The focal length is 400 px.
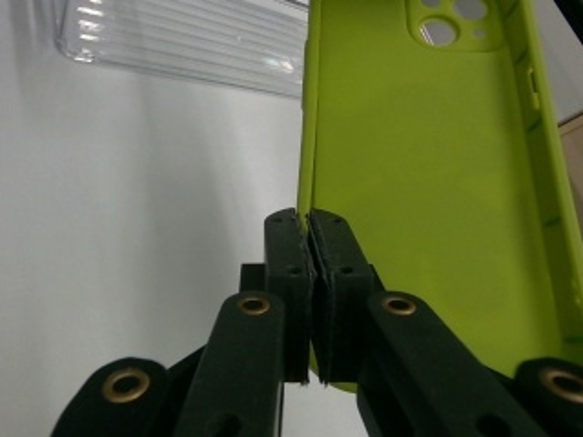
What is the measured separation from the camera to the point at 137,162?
0.663 ft

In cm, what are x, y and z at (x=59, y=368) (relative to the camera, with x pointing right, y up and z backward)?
(-8.9, -5.8, -14.6)

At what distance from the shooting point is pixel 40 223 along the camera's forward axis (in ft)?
0.533

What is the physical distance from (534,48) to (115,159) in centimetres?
18.2

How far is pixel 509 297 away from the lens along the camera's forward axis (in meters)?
0.111

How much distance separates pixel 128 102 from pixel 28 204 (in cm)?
8.1

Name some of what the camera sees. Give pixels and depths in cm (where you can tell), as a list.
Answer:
- clear tray (175, 46)
- case (430, 182): 12.7 cm

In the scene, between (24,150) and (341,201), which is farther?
(24,150)

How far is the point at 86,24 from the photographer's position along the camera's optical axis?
0.215 metres

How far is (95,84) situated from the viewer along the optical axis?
206mm

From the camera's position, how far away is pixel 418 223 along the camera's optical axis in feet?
0.392

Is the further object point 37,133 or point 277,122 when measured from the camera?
point 277,122

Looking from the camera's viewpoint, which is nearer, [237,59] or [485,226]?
[485,226]

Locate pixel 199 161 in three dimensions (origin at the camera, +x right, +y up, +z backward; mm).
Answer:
(-54, 33, -227)

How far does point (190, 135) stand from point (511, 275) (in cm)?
18.0

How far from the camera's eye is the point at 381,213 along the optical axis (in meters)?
0.121

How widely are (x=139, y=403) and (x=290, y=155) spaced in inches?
9.32

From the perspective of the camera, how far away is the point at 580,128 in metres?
1.221
